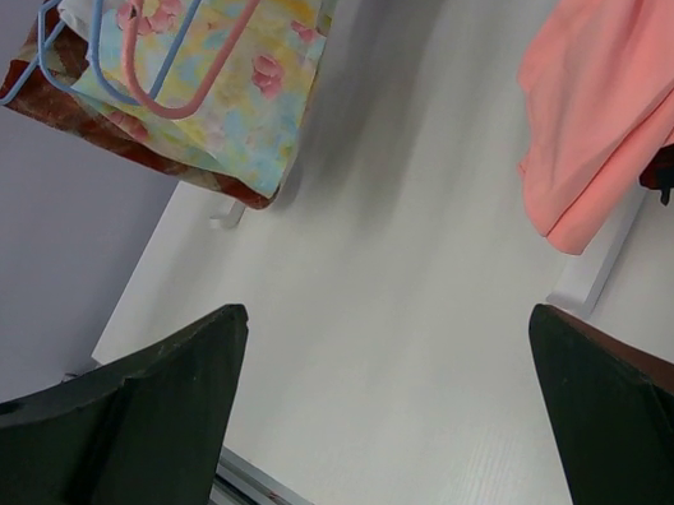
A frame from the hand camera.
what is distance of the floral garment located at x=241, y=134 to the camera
Around 42.8 cm.
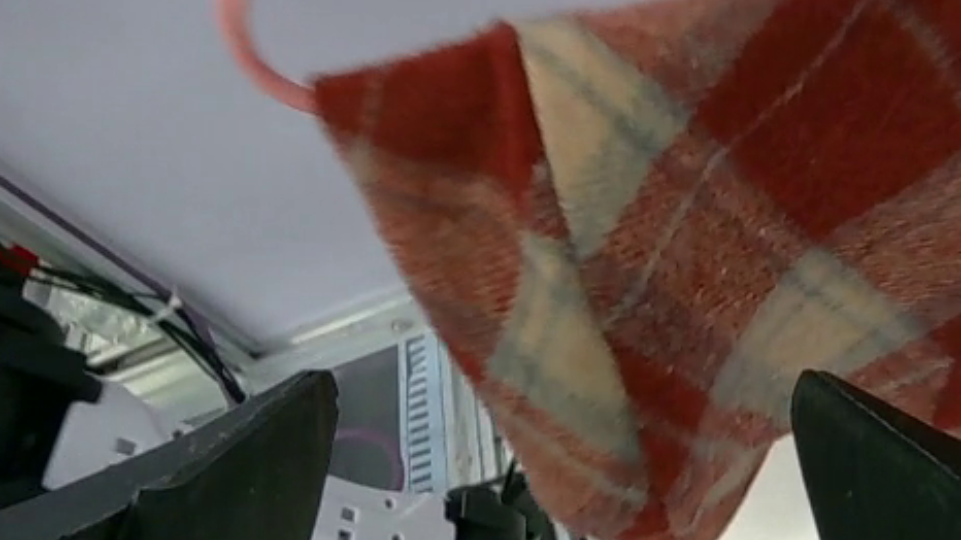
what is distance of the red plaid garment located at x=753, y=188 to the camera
Around 16.0 cm.
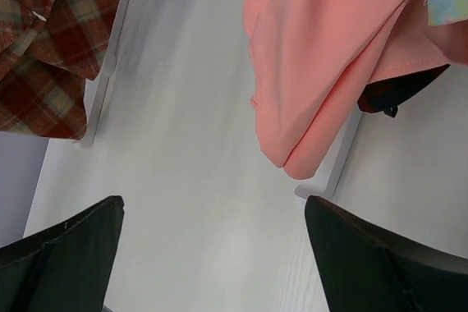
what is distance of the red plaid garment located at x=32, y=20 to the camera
Around 43.6 cm.
